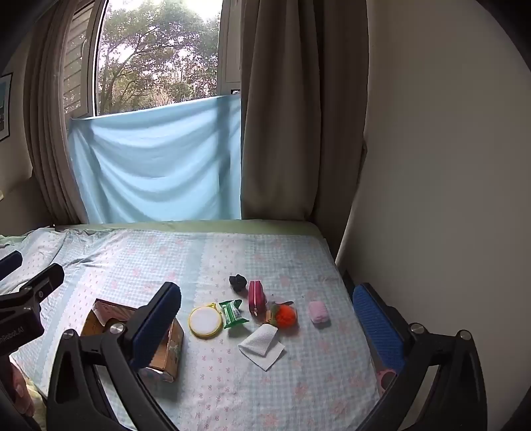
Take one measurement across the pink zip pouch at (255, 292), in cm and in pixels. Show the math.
True size ≈ 11.4 cm
Endpoints: (254, 280), (259, 316)
Size in the image = sqrt((259 - 254)^2 + (316 - 280)^2) = 36 px
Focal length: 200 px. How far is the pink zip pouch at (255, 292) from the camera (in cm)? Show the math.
Distance = focal length * true size / size in the image = 200 * 11.4 / 36 = 63.3 cm
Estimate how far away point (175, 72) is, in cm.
78.4
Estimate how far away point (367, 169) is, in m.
0.79
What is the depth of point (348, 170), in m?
0.86
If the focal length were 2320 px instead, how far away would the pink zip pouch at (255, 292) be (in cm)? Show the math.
Distance = focal length * true size / size in the image = 2320 * 11.4 / 36 = 734.7 cm
